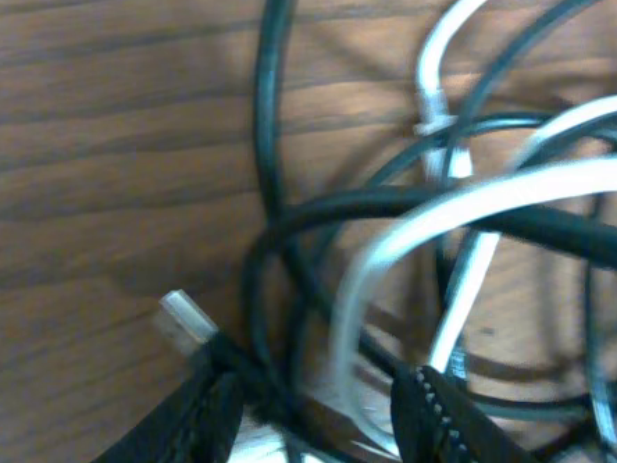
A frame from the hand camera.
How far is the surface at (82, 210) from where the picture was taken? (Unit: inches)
It's roughly 4.2 inches from the lens.
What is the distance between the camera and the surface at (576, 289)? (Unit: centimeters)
Roughly 13.2 centimeters from the viewpoint.
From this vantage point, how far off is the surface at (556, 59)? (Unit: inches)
About 5.3 inches.
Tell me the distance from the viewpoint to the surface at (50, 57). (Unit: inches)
Maybe 4.2 inches.
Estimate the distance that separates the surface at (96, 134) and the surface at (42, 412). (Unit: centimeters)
Roughly 6.5 centimeters in a straight line.
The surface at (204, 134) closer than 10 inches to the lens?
Yes
